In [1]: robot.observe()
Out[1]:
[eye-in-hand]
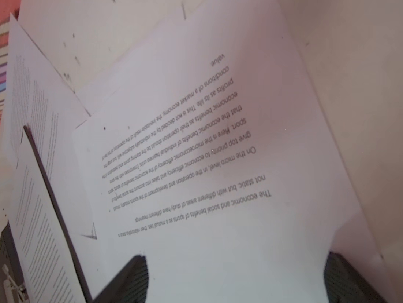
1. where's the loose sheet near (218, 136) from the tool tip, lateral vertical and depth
left: 0.01 m; up: 0.03 m; forward: 0.05 m
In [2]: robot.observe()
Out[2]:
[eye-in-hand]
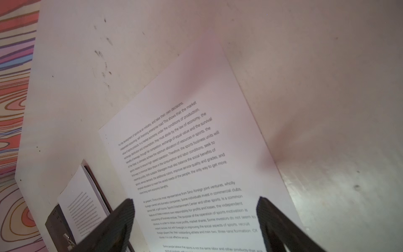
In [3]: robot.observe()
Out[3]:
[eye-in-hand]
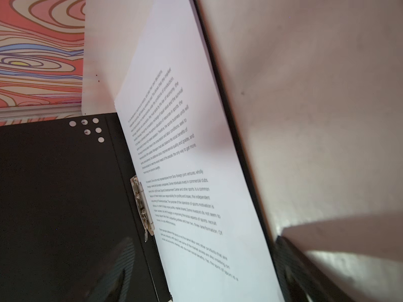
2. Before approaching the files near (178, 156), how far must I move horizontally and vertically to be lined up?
left: 0.02 m; up: 0.01 m
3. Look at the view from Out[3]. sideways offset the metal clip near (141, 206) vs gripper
left: 0.09 m
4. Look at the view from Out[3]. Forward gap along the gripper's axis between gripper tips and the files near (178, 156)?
approx. 0.08 m
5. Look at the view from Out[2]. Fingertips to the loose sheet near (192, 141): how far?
approx. 0.06 m
